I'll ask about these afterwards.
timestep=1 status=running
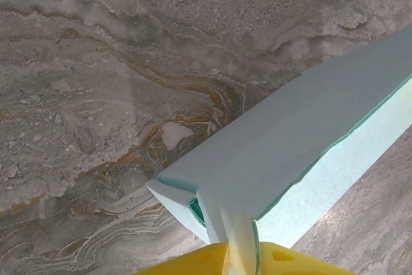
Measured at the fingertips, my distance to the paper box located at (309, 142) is 0.048 m.
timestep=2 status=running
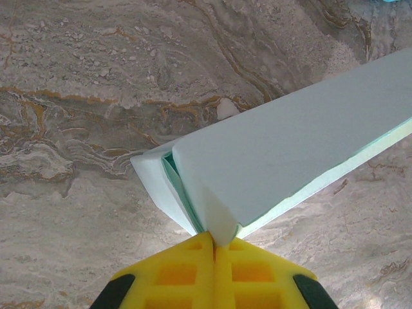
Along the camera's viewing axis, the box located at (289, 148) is 0.083 m out.
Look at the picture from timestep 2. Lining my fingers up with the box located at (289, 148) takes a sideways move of 0.025 m to the right.
